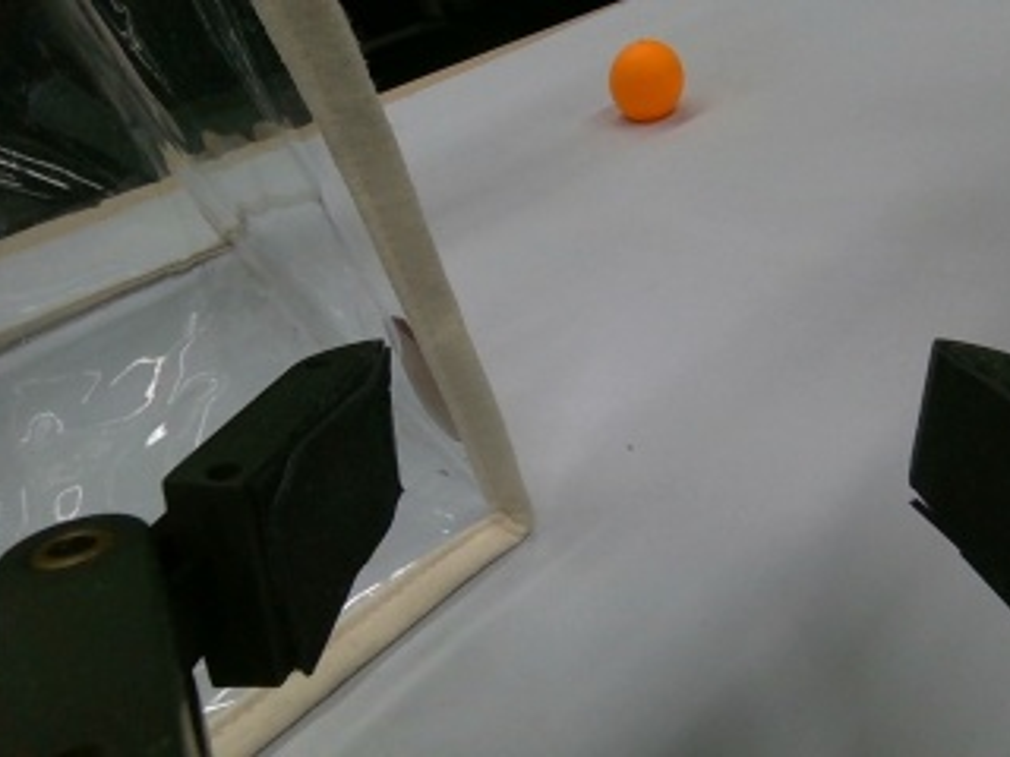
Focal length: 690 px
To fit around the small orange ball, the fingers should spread 3.9cm.
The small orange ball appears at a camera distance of 35.1cm.
